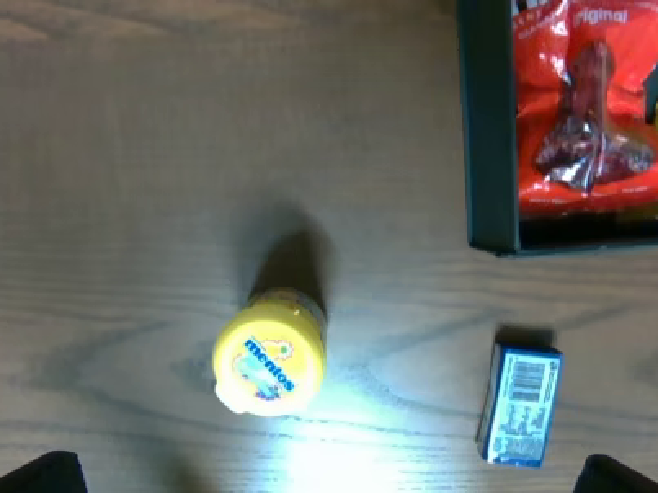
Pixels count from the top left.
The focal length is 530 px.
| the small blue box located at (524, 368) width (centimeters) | 4.1 |
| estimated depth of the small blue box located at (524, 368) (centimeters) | 32.9 |
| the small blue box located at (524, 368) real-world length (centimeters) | 7.6 |
